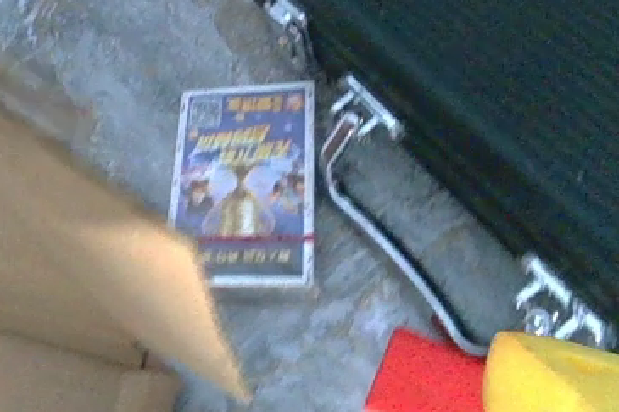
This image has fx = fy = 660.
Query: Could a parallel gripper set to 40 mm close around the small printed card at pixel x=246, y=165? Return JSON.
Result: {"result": false}
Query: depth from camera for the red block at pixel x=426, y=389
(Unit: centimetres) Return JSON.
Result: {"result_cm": 20.8}
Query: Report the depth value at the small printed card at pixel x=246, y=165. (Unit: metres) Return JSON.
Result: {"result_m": 0.274}
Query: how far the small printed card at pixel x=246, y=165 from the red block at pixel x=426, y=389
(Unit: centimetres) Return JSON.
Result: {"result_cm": 10.8}
